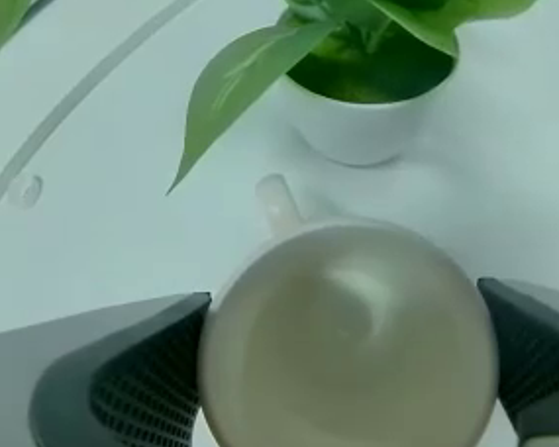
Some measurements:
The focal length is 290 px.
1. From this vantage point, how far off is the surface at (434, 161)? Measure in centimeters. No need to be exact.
17 centimeters.
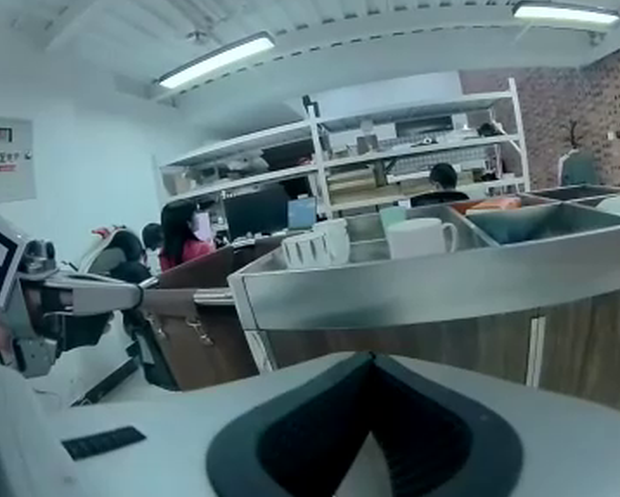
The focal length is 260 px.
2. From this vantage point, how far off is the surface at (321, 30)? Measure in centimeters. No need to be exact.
211 centimeters.
